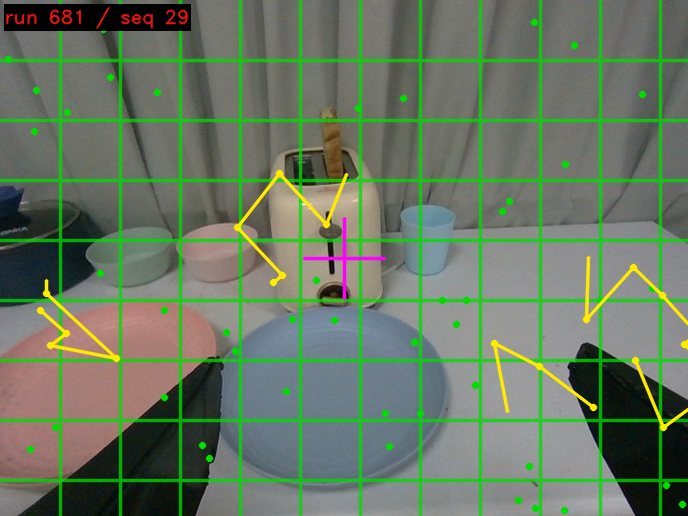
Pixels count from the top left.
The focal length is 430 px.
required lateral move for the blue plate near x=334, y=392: Left
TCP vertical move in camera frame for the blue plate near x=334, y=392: Down
